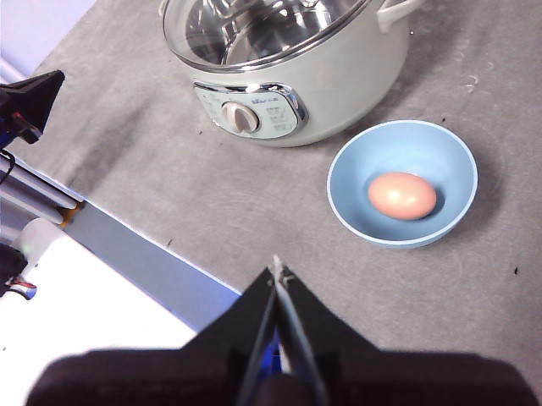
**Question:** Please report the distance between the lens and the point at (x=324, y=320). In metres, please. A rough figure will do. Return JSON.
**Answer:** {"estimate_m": 0.09}

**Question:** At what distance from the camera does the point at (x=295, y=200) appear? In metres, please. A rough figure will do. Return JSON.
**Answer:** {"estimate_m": 0.41}

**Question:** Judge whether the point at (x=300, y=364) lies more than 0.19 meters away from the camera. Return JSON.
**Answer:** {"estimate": false}

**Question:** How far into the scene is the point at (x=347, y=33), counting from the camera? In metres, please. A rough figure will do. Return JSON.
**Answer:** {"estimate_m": 0.32}

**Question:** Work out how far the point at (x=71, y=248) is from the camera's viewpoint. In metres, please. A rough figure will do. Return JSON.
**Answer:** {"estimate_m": 0.49}

